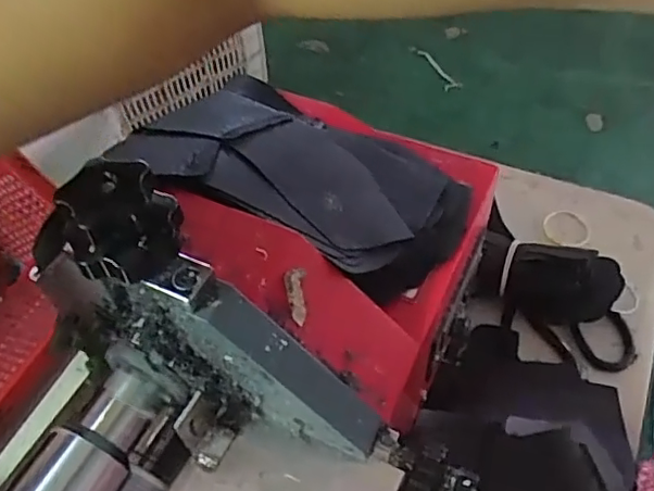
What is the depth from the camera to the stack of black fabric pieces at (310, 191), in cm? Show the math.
Opposite edges: (170, 112), (446, 259)
Actual size parallel to the image plane ≈ 20.1 cm
Apparent size = √((446 - 170)² + (259 - 112)²) = 313 px
Focal length ≈ 620 px
Distance = focal length · actual size / apparent size = 620 · 20.1 / 313 = 39.8 cm
